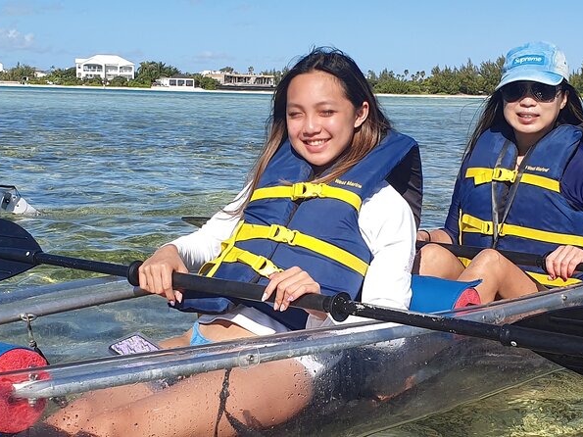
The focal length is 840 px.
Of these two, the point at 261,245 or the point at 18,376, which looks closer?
the point at 18,376

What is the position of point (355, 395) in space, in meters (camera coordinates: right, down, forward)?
(0.20, 0.54, 2.56)

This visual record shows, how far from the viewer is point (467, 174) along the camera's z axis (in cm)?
396

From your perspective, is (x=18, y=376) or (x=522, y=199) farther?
(x=522, y=199)

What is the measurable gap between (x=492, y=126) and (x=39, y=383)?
2746mm

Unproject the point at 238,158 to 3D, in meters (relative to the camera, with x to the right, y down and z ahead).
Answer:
(-0.81, -0.92, 12.76)

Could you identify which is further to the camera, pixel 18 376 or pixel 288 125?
pixel 288 125

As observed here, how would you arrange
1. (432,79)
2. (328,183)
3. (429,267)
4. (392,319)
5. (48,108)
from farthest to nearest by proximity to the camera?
(432,79)
(48,108)
(429,267)
(328,183)
(392,319)

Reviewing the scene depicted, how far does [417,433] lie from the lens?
2.96 metres

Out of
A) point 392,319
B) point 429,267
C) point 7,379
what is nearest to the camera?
point 7,379

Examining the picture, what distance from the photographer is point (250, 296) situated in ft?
8.02

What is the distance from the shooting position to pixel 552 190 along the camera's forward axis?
143 inches

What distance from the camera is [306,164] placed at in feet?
9.55

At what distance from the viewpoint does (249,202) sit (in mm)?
2988

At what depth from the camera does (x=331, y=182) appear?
2813 mm

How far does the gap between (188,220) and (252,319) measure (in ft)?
6.03

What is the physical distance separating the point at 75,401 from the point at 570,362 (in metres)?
1.55

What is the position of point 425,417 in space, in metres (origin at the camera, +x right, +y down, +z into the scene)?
(0.48, 0.72, 3.00)

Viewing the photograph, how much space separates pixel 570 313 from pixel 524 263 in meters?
1.00

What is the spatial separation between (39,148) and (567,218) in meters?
10.6

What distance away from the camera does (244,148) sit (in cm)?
1472

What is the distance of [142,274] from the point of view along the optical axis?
2682 millimetres

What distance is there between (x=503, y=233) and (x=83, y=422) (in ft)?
7.66
